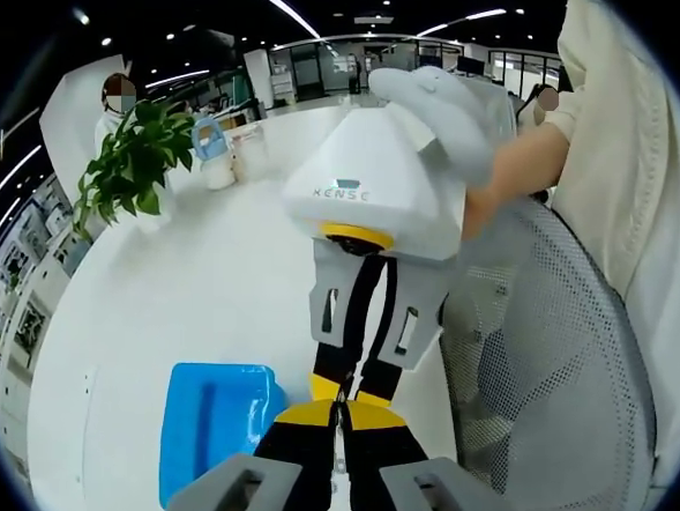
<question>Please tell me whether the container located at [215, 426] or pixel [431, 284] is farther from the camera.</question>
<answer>The container located at [215, 426].</answer>
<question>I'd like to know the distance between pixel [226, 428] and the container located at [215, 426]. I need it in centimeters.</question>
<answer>Approx. 1.5 cm.</answer>
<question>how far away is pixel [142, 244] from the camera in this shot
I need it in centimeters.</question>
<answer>Approx. 48.8 cm.</answer>
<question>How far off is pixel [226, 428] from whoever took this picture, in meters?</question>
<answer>Approx. 0.188 m.</answer>
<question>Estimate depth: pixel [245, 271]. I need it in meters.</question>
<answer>Approx. 0.356 m.</answer>
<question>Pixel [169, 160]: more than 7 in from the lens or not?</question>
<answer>Yes.</answer>
